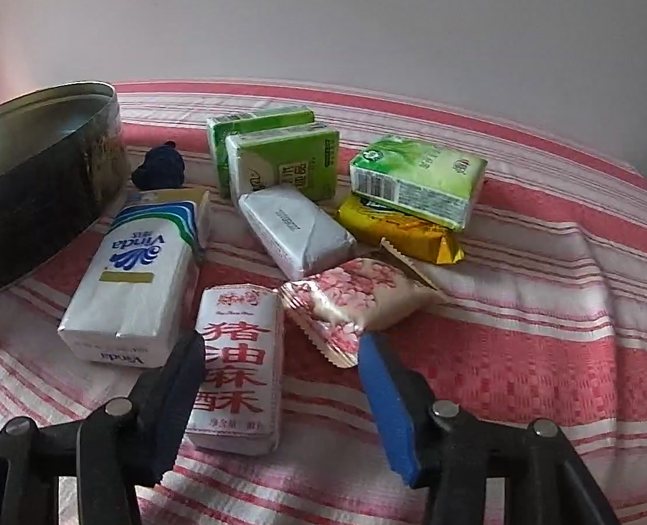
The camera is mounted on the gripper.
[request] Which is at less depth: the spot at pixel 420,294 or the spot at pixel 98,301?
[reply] The spot at pixel 98,301.
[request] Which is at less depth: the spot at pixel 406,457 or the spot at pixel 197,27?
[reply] The spot at pixel 406,457.
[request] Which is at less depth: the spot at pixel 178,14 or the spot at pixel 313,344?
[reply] The spot at pixel 313,344.
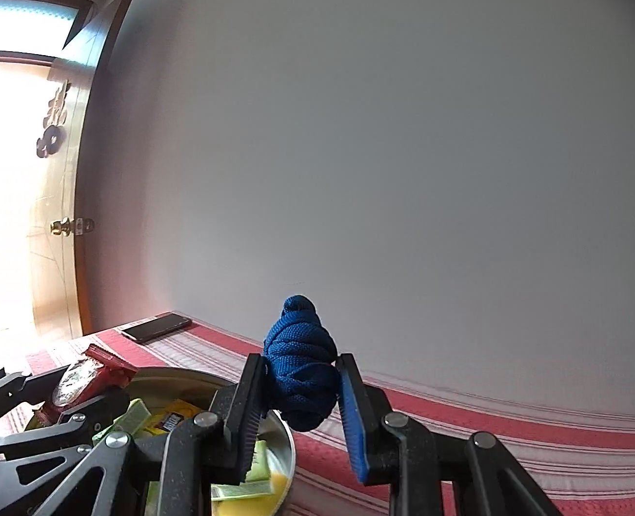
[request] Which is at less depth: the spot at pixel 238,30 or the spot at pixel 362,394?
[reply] The spot at pixel 362,394.
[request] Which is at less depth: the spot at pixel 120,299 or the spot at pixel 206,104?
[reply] The spot at pixel 206,104.
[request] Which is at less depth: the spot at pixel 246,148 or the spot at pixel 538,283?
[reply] The spot at pixel 538,283.
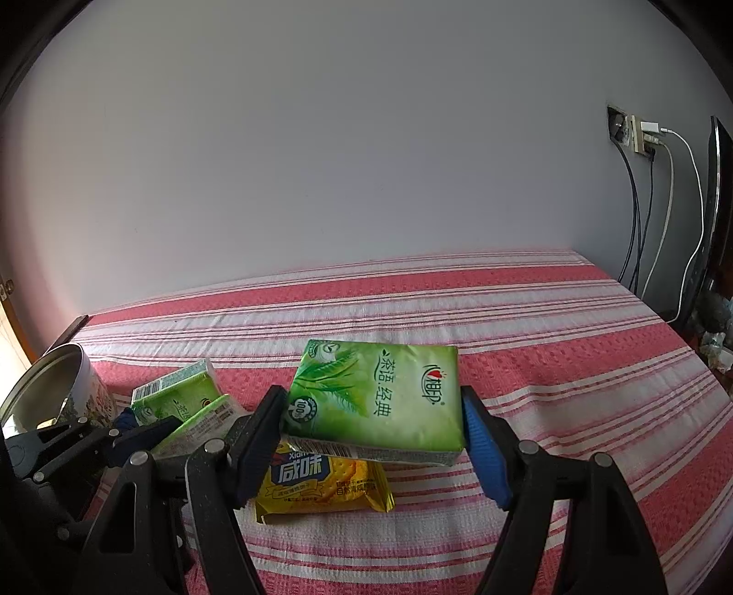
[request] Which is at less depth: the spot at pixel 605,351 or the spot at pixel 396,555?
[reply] The spot at pixel 396,555.
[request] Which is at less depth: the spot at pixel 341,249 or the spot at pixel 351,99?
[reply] The spot at pixel 351,99.
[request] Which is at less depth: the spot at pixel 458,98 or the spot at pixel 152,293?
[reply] The spot at pixel 458,98.
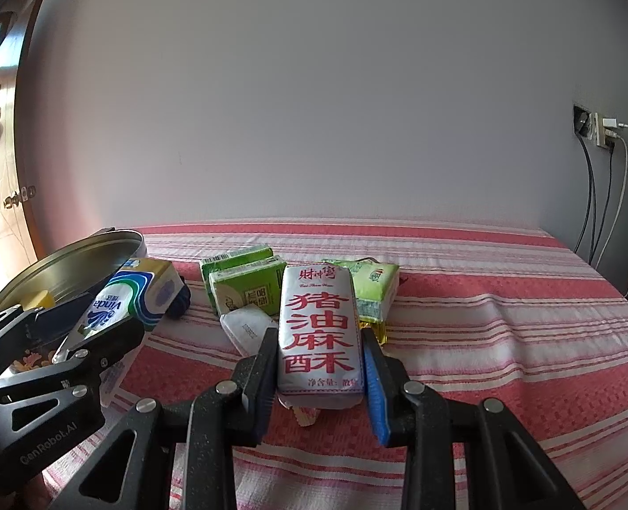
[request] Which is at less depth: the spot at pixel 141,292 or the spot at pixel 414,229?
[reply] The spot at pixel 141,292.
